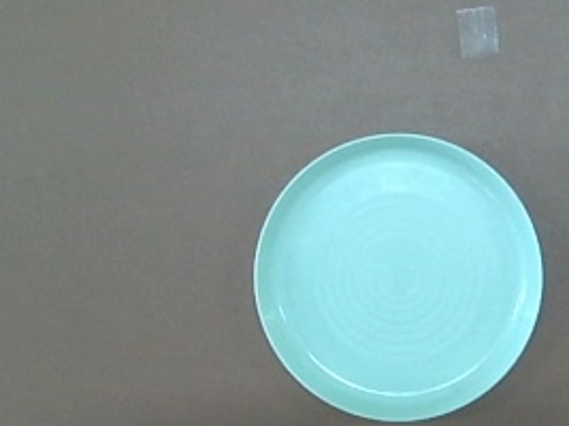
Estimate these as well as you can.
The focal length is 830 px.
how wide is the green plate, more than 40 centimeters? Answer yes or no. No.
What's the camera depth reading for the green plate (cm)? The estimated depth of the green plate from the camera is 54.3 centimeters.
